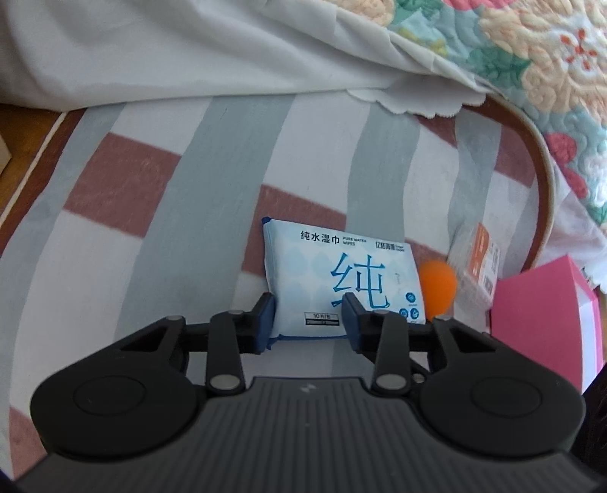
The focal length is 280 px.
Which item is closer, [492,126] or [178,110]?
[178,110]

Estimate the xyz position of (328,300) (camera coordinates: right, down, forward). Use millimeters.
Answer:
(13, 38, 159)

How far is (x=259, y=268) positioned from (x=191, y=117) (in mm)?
128

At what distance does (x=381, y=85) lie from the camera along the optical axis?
248mm

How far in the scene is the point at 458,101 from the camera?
0.802 ft

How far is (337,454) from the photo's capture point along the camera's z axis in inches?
1.57

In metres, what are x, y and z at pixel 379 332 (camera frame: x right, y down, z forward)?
(0.028, 0.038, 0.101)

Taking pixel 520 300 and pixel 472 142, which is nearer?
pixel 520 300

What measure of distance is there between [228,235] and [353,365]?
0.123m

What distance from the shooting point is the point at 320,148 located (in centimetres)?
23.6

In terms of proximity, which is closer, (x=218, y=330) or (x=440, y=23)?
(x=218, y=330)

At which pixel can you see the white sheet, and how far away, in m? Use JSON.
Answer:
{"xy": [197, 49], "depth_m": 0.164}

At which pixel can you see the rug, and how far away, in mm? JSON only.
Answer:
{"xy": [182, 212], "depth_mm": 171}

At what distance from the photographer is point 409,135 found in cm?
26.9

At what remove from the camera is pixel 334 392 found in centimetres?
5.7

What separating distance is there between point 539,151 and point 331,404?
327 mm

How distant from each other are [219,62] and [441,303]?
10.14 inches

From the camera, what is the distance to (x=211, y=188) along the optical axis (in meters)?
0.187

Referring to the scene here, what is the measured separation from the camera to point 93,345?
0.116 meters
